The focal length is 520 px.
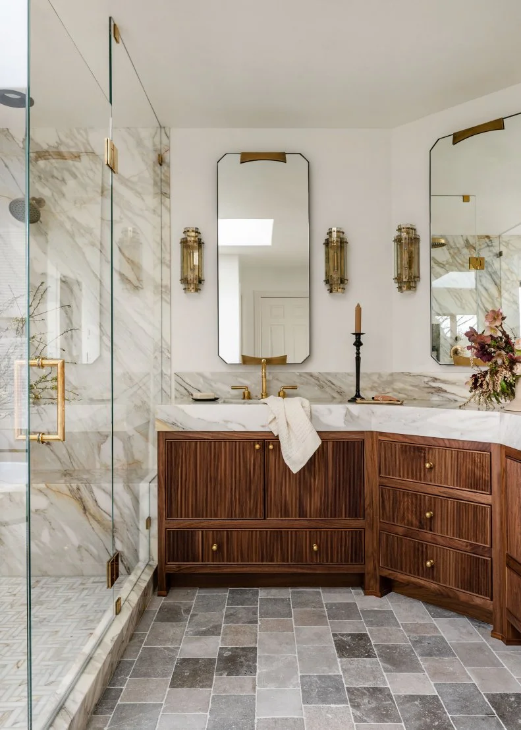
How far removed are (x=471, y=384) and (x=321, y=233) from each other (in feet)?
4.29

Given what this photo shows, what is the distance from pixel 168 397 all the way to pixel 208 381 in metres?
0.26

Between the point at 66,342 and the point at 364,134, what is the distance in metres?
2.32

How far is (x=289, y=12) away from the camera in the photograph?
6.91 ft

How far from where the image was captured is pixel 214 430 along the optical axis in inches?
101

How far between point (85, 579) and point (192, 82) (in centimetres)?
232

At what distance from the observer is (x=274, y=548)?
8.45 feet

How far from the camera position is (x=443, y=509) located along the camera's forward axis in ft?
7.67

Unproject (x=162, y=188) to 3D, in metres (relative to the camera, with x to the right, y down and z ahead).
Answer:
(-0.58, -1.04, 3.04)

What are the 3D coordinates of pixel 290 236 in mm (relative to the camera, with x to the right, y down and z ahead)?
(178, -756, 3043)

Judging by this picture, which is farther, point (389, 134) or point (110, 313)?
point (389, 134)

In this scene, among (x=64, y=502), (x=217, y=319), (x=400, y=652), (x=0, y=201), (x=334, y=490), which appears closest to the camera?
(x=0, y=201)

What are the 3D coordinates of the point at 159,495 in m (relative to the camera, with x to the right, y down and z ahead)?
(-0.50, 0.65, 2.57)

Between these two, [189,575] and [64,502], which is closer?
[64,502]

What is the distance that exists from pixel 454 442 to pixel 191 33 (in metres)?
2.12

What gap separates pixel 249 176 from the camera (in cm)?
305

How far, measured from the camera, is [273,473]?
8.47 feet

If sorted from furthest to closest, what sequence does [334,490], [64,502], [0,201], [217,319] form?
[217,319], [334,490], [64,502], [0,201]

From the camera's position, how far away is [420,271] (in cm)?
301

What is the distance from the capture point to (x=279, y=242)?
304 centimetres

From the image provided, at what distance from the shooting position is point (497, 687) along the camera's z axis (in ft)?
5.96

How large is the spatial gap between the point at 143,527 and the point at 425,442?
1421 mm

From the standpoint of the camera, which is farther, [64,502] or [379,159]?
[379,159]
